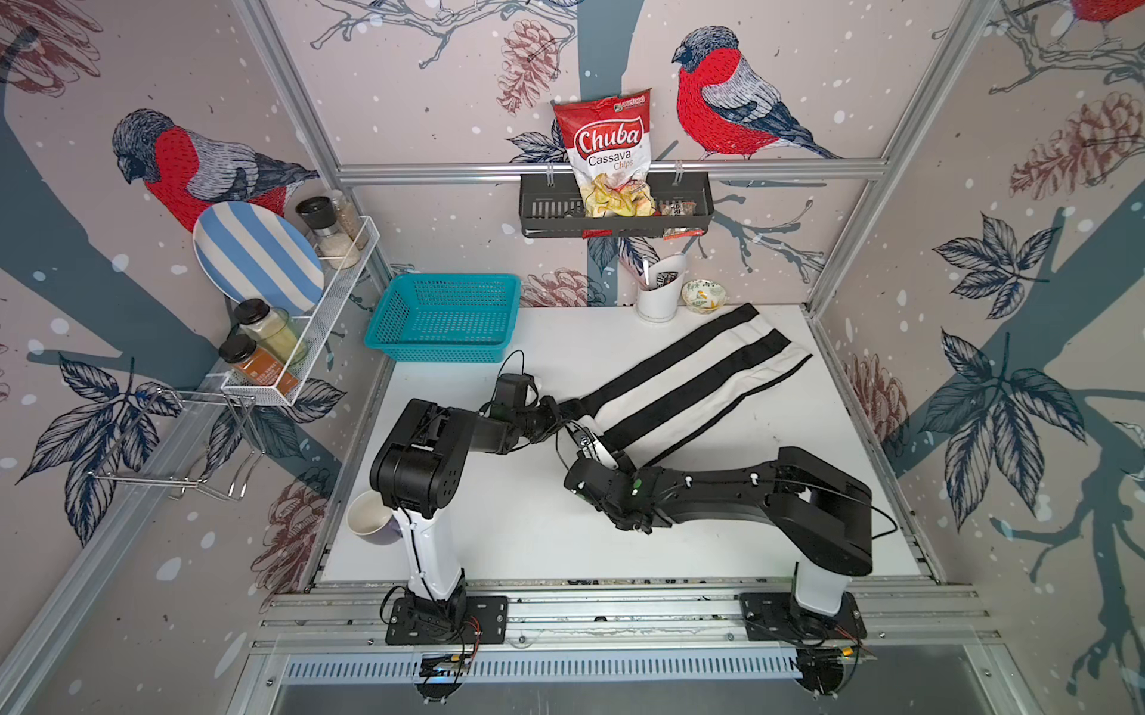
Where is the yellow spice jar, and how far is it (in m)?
(271, 327), 0.656 m
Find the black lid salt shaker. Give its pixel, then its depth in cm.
(319, 213), 79.4 cm
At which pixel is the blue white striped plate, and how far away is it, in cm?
(253, 252), 72.7 cm
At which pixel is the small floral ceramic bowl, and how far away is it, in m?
(699, 295), 1.260 m
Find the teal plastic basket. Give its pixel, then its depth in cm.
(416, 318), 123.0 cm
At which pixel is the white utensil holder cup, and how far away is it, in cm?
(657, 302), 115.9 cm
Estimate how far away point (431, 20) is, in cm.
76.2
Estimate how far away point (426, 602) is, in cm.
63.6
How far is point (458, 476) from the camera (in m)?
0.56
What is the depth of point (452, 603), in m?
0.66
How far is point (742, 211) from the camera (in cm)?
107.9
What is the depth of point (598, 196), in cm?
88.7
